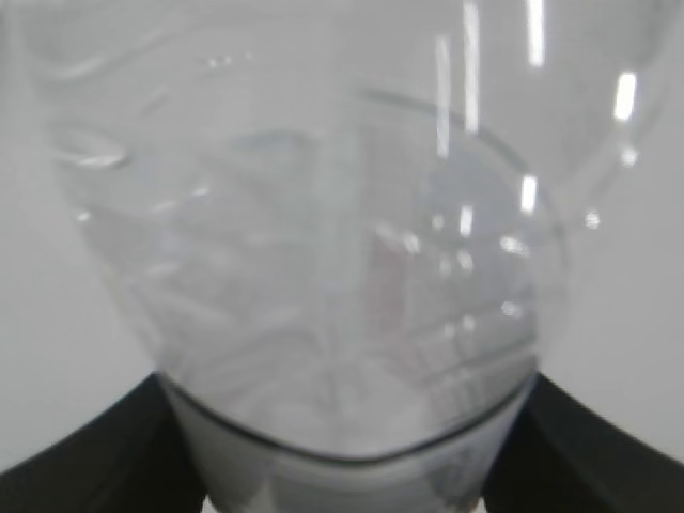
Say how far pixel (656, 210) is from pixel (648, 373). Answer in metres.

0.082 metres

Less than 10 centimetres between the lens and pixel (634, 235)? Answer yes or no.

no

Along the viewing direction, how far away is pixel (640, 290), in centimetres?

26.4 centimetres

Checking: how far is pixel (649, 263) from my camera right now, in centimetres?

26.6 centimetres

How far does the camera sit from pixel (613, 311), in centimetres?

26.6 centimetres

